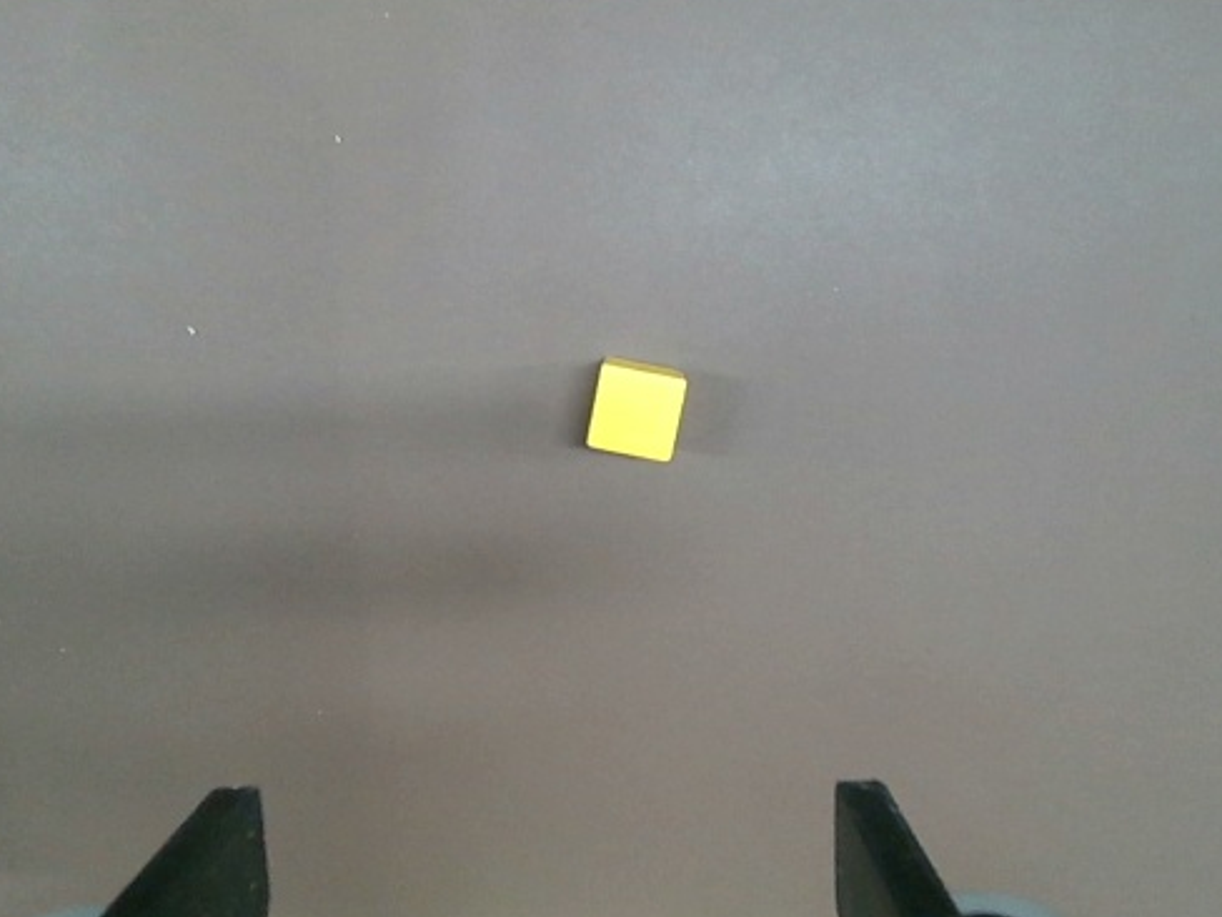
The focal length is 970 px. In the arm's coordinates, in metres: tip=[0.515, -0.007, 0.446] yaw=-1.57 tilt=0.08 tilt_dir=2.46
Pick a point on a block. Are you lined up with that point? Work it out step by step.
Block: pixel (639, 399)
Spot straight below the gripper: (622, 428)
Gap right in the image ≈ 0.010 m
Gap up in the image ≈ 0.017 m
Image right, in the arm's axes = (cos(yaw), sin(yaw)) = (cos(-1.57), sin(-1.57)) = (0.001, -1.000)
Image up, in the arm's axes = (-sin(yaw), cos(yaw)) = (1.000, 0.001)
Move = gap right · image right + gap up · image up = 0.010 · (0.001, -1.000) + 0.017 · (1.000, 0.001) = (0.017, -0.010) m
Goal = tip + move = (0.515, -0.007) + (0.017, -0.010) = (0.532, -0.017) m
Length of the move = √(0.017² + (-0.010)²) = 0.01972 m
Lined up (within 0.02 m)? 0.01972 < 0.02, so yes
